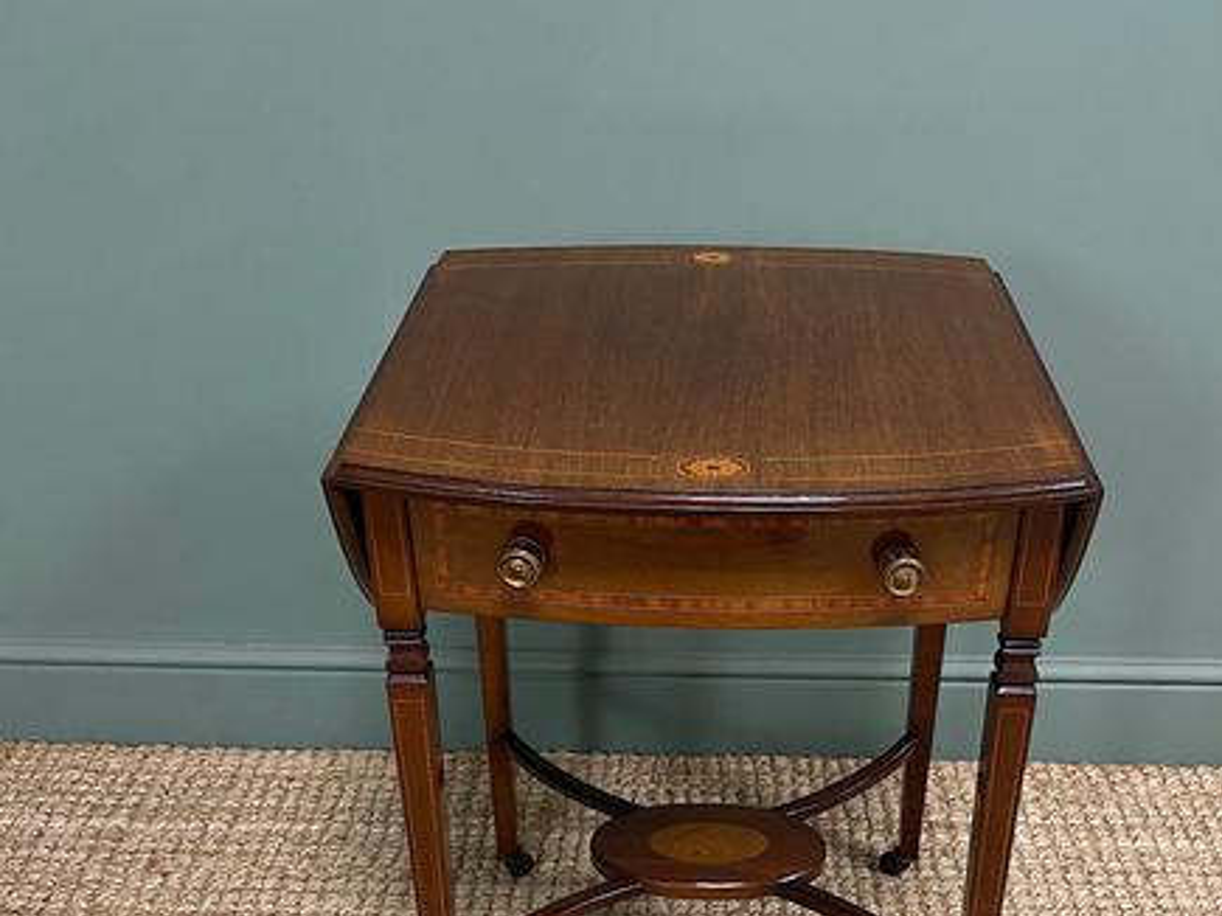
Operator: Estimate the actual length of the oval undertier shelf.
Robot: 0.20 metres
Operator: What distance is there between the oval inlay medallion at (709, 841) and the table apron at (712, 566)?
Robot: 0.44 metres
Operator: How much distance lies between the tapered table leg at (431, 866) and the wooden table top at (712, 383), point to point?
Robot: 0.45 metres
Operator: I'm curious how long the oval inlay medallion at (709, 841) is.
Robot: 0.10 metres
